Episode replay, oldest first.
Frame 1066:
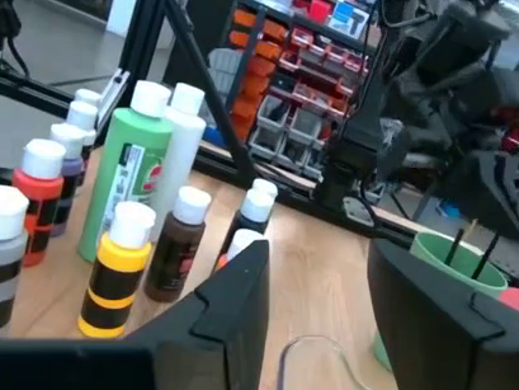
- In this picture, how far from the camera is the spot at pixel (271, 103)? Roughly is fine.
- Roughly 2.4 meters.
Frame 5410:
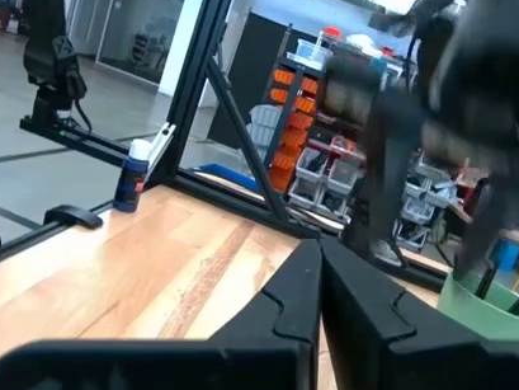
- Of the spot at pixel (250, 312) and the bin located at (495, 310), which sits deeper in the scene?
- The bin located at (495, 310).
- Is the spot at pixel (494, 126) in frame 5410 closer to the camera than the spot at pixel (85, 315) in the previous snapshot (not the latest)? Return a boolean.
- True
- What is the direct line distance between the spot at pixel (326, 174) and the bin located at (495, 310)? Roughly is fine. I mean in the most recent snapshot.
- Roughly 2.0 meters.
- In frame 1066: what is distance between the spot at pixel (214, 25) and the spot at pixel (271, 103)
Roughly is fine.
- Roughly 1.7 meters.
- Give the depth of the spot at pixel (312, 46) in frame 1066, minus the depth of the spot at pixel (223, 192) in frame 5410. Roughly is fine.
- 1.4 meters.
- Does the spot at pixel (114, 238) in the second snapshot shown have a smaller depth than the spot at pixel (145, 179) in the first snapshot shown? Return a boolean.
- False
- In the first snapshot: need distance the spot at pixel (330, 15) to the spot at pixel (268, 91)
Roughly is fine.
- Roughly 0.5 meters.
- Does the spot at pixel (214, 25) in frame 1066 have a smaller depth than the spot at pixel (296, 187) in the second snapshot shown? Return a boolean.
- False
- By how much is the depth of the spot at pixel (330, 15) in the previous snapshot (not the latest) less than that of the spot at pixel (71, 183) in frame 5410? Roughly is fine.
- 0.5 meters.
